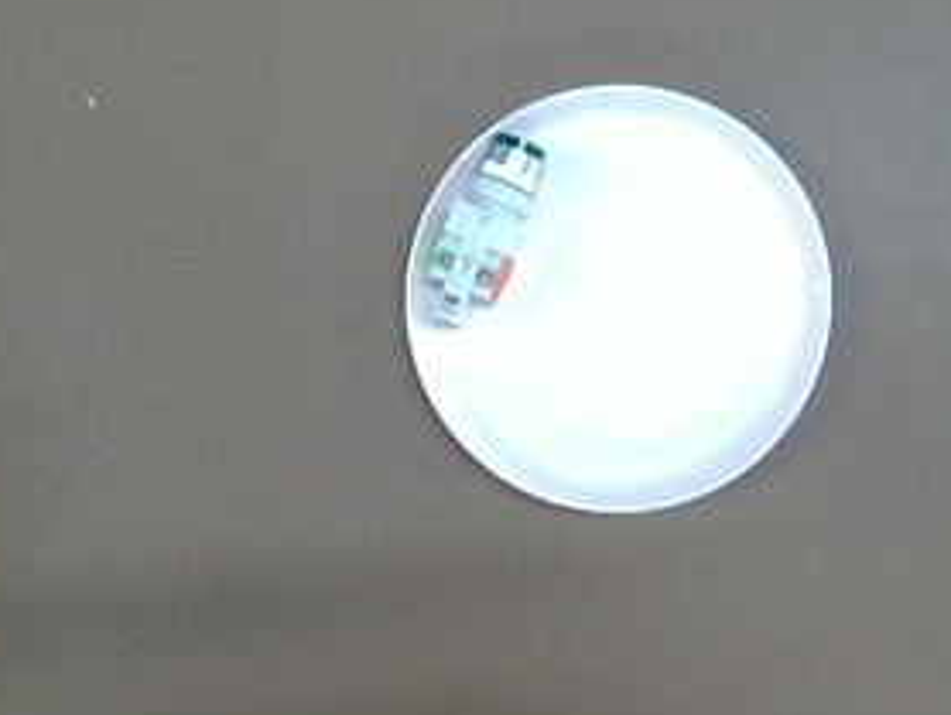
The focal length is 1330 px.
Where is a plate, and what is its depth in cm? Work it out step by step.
Location: (648, 350)
Edge pixels: (405, 299), (829, 299)
Size in the image = 829 - 405 = 424 px
Real size ≈ 18.5 cm
Distance from the camera = focal length · real size / size in the image = 1330 · 18.5 / 424 = 58.0 cm
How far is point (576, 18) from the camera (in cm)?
58.4
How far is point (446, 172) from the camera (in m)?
0.59
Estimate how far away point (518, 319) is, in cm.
59.1
